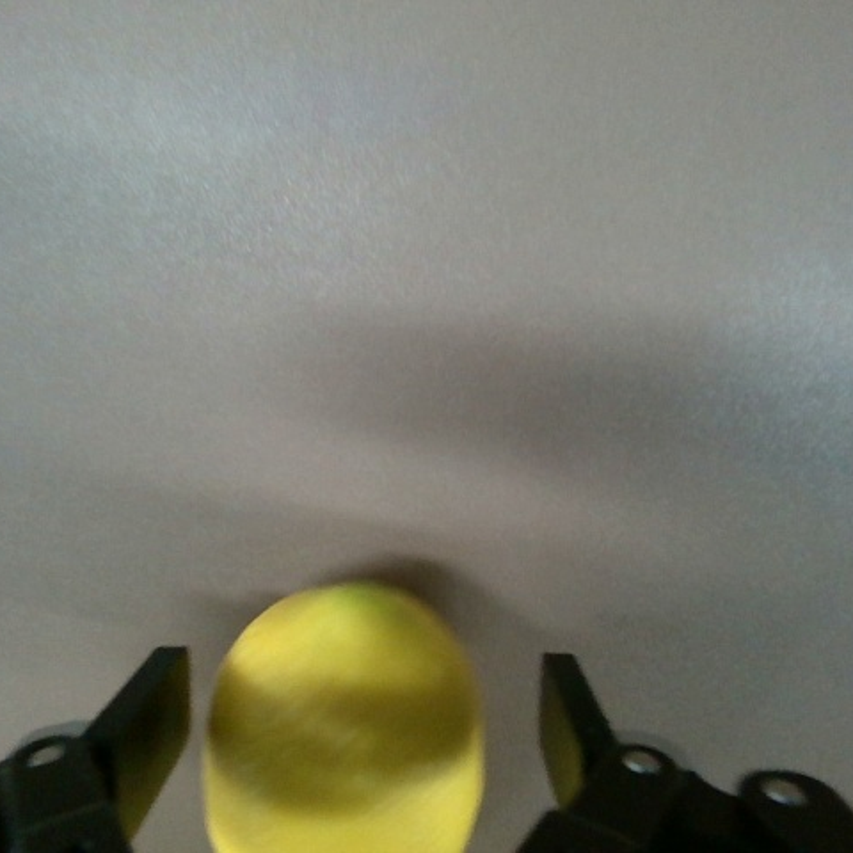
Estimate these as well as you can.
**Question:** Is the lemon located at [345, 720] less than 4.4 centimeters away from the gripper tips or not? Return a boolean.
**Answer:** True

